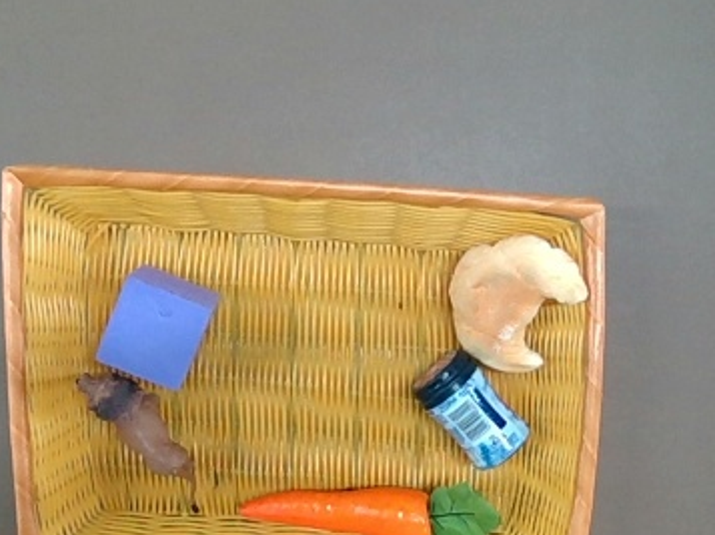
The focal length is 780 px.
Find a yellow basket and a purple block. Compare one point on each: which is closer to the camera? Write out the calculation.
Yellow basket: pixel (331, 273), depth ≈ 56.6 cm
Purple block: pixel (157, 325), depth ≈ 50.9 cm
Comparison: 50.9 < 56.6
Closer: purple block
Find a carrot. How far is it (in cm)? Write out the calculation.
Position in the image: (455, 515)
Edge pixels: (249, 516), (499, 516)
Apparent size = 499 - 249 = 250 px
Physical size ≈ 18.4 cm
Depth = focal length × physical size / apparent size = 780 × 18.4 / 250 = 57.4 cm
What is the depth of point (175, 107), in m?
0.552
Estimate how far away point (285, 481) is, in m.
0.588
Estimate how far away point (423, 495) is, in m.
0.570
